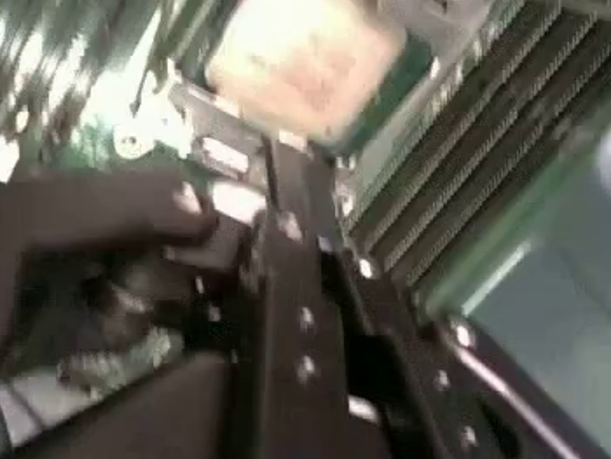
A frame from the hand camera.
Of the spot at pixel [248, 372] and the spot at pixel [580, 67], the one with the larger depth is the spot at pixel [580, 67].
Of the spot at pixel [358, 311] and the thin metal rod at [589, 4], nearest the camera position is the spot at pixel [358, 311].
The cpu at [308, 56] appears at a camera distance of 17.9 centimetres.
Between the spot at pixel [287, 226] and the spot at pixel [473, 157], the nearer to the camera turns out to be the spot at pixel [287, 226].
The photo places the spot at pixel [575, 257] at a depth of 20.2 centimetres.
